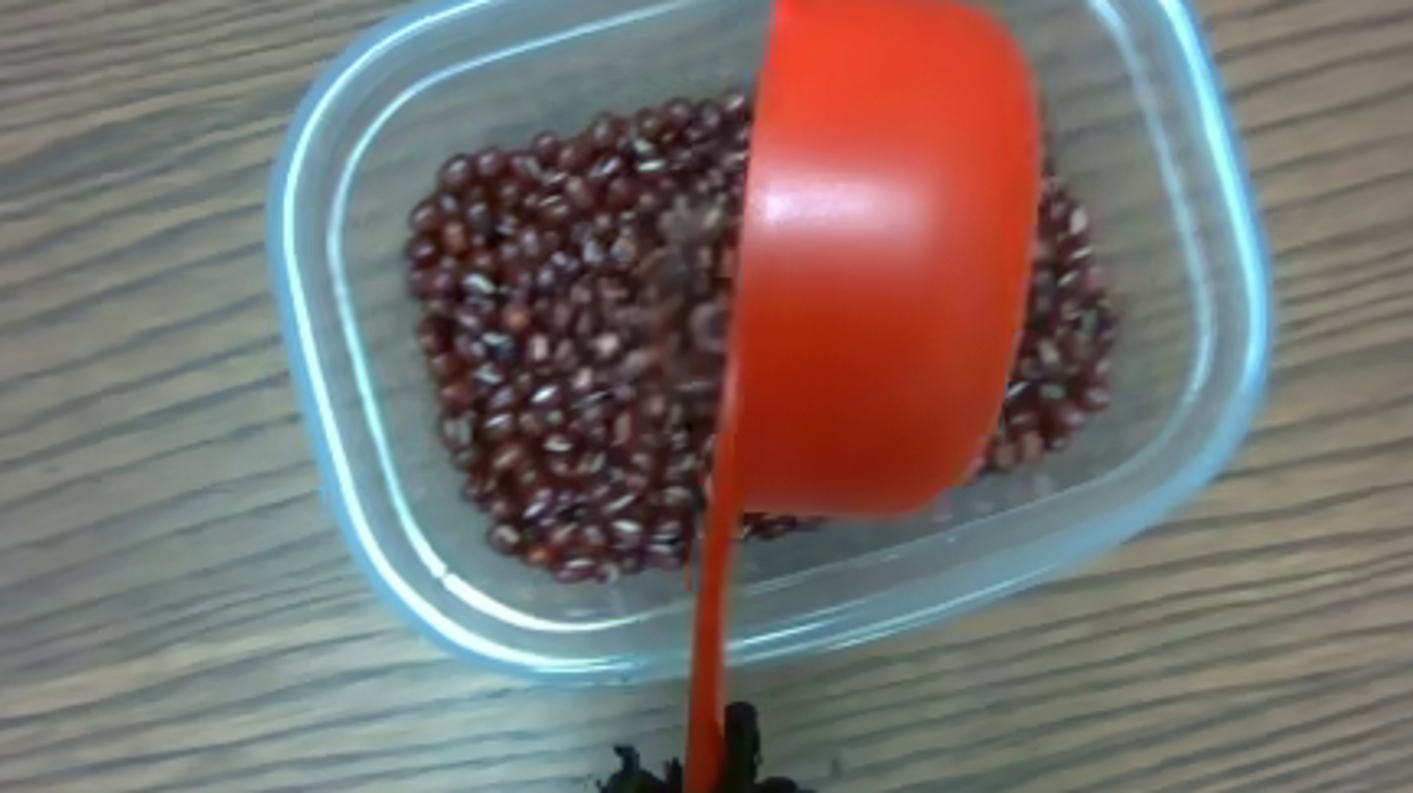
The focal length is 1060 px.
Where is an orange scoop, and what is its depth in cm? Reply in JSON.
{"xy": [892, 187], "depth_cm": 9.8}
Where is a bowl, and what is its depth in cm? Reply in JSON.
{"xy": [624, 24], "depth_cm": 18.0}
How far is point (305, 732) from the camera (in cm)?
23.5
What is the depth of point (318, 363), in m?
0.17
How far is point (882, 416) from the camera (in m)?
0.10
